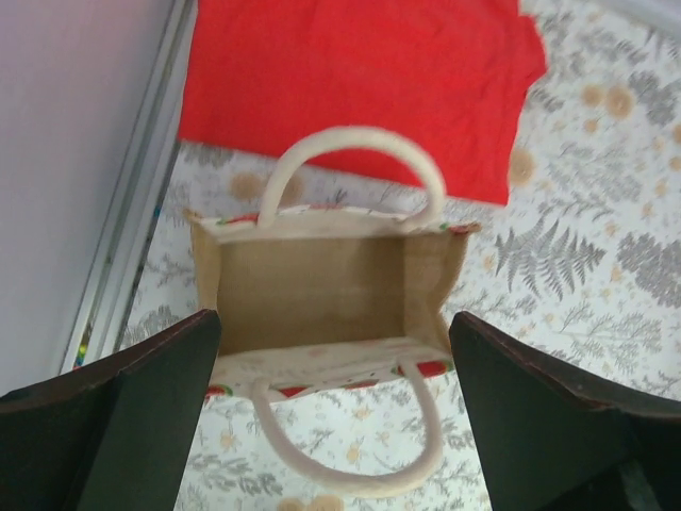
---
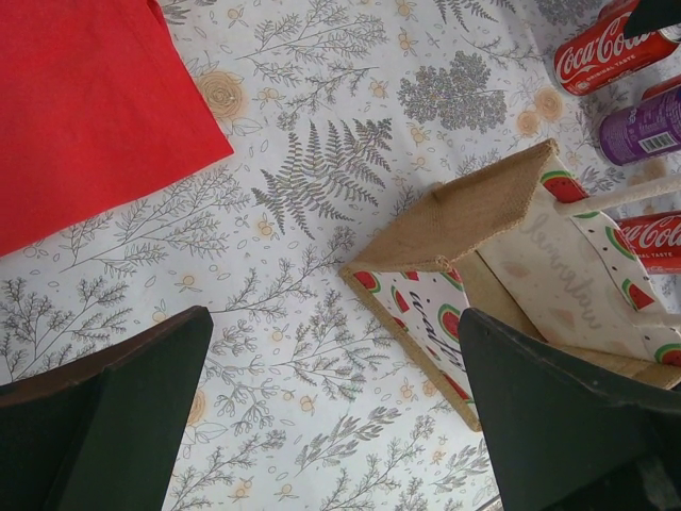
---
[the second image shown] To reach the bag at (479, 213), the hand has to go right.
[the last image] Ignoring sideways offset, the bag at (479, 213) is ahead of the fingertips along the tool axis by 0.140 m.
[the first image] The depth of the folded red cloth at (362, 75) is 0.440 m.
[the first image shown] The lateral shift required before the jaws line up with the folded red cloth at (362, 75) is 0.025 m right.
